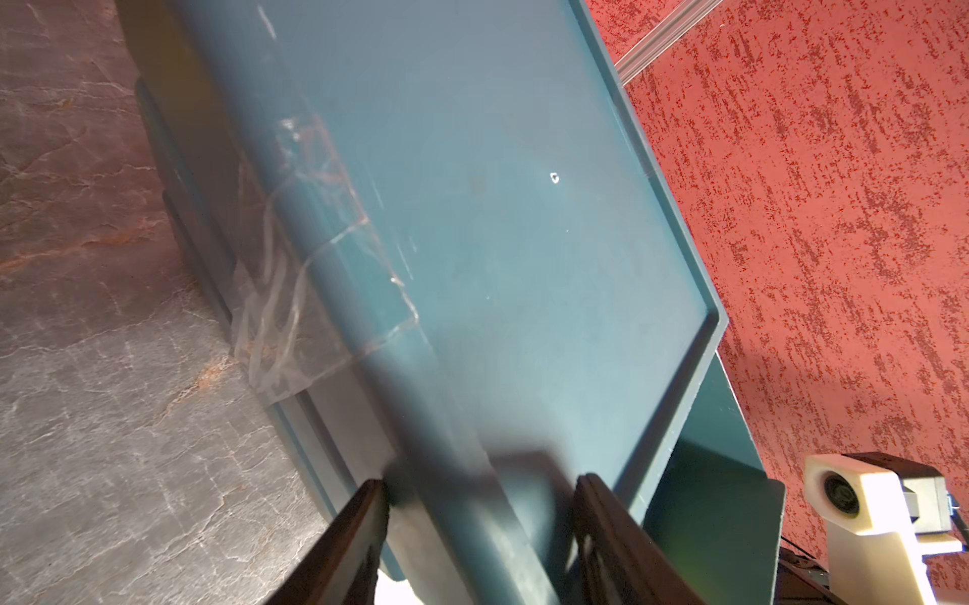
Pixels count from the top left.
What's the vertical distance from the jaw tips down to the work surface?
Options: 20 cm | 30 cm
20 cm
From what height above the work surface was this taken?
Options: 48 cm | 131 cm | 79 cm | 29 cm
29 cm
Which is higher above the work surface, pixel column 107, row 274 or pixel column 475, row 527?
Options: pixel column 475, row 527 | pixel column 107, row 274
pixel column 475, row 527
